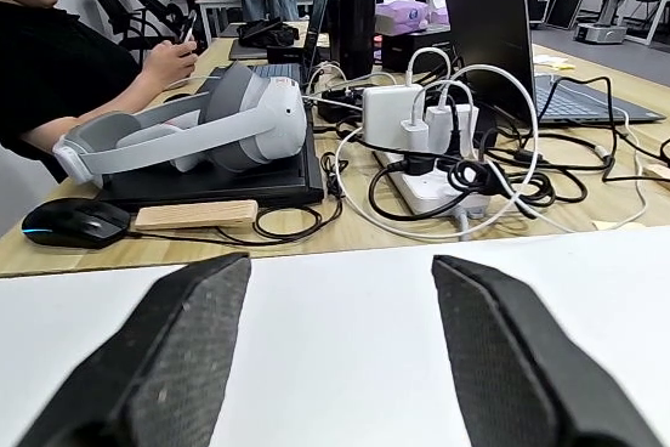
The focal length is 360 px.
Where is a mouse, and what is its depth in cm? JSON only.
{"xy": [73, 222], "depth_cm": 34.8}
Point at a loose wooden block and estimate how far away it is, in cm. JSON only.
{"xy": [193, 211], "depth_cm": 36.8}
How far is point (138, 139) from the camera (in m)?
0.38
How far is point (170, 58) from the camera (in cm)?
80.6
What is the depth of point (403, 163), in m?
0.41
